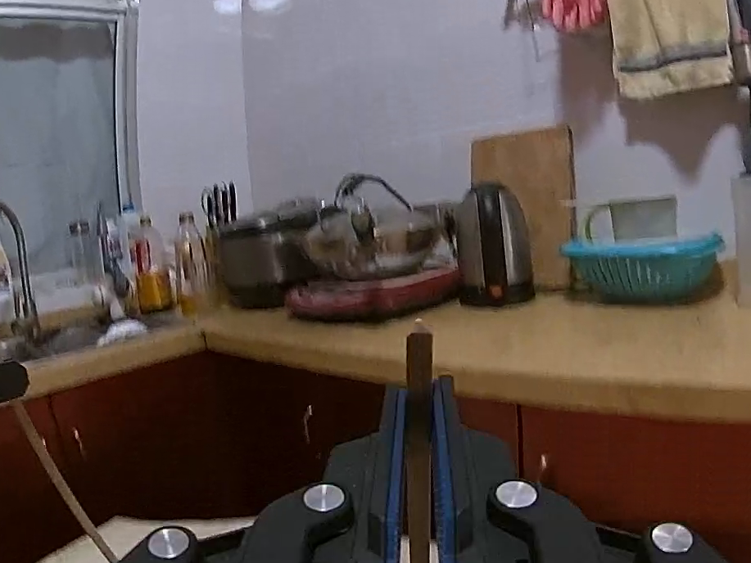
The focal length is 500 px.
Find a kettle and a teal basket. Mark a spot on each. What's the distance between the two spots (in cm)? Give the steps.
Kettle: pixel (491, 233), depth ≈ 89.2 cm
Teal basket: pixel (664, 270), depth ≈ 73.4 cm
Difference across the image ≈ 26.9 cm
Depth difference = 89.2 − 73.4 = 15.8 cm
Distance = √(difference across the image² + depth difference²) = √(26.9² + 15.8²) = 31.2 cm
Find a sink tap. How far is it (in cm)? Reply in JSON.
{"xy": [23, 303], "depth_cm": 101.1}
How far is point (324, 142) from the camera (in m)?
1.50
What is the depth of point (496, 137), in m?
1.15
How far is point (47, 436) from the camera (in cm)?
70.9
